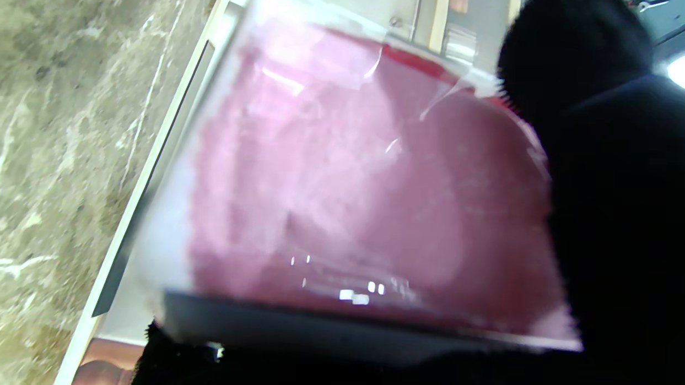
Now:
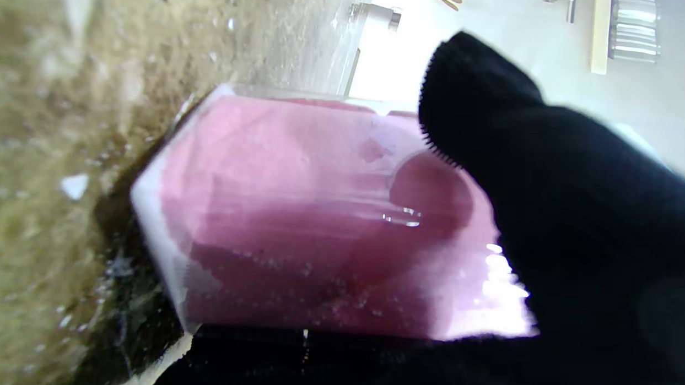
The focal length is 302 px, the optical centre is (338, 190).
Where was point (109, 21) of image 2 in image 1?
out of view
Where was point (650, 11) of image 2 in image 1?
[469, 48]
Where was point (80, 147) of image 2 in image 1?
out of view
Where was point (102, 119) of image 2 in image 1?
out of view
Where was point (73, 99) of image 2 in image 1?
out of view
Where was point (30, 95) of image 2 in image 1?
out of view
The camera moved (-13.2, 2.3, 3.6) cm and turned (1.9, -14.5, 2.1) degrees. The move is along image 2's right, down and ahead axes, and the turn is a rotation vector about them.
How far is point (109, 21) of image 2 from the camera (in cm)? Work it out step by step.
Same point in image 1: out of view, so can't triangulate
Depth ≈ 5.9 cm
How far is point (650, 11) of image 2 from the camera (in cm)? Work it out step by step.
Same point in image 1: (469, 48)
Lens distortion: too large to triangulate
Depth ≈ 50.5 cm
